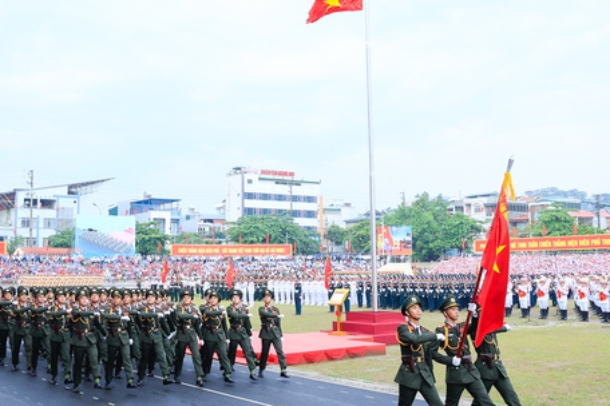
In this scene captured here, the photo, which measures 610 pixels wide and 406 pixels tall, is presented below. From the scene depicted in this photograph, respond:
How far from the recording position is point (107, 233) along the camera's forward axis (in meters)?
65.7

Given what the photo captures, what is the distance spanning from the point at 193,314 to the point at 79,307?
198 cm

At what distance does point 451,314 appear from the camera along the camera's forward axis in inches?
293

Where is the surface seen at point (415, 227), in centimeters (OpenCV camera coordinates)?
(1171, 262, 7038)

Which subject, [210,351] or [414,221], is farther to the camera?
[414,221]

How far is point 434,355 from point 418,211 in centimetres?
6519

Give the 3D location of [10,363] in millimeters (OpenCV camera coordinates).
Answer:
(-6616, 3614, 15326)

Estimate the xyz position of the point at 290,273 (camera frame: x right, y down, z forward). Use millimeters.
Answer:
(-878, 4461, 42622)

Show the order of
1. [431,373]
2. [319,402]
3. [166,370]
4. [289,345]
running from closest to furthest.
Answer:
1. [431,373]
2. [319,402]
3. [166,370]
4. [289,345]

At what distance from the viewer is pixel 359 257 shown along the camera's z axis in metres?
67.0

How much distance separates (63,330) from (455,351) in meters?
7.77

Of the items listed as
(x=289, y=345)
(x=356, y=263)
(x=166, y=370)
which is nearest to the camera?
(x=166, y=370)

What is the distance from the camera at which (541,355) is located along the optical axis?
14178mm

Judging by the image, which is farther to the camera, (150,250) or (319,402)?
(150,250)

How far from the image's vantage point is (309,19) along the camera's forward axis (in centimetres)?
1733

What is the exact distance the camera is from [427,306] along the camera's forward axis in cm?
2921

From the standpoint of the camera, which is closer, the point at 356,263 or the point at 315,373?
the point at 315,373

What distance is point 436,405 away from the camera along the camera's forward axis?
23.8ft

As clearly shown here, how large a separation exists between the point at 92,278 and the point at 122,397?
36.7 metres

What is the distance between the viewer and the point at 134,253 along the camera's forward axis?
6687 cm

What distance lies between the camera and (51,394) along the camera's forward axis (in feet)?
36.9

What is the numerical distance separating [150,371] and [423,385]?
7441 mm

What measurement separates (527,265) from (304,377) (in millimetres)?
37520
